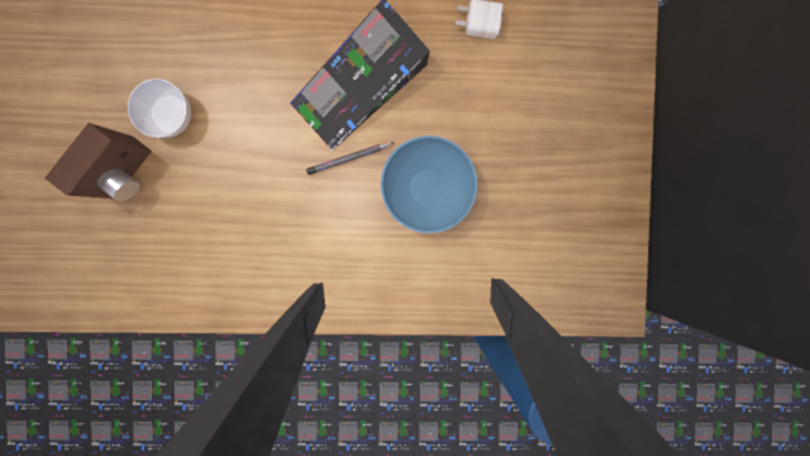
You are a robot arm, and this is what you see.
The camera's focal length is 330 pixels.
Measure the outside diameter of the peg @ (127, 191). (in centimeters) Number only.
3.6

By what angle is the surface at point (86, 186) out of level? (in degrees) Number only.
90

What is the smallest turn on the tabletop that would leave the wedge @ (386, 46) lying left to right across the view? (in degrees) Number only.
42

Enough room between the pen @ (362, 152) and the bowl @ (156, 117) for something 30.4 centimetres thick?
No.

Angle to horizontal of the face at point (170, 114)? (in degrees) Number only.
0

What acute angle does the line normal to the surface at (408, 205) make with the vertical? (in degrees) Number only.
33

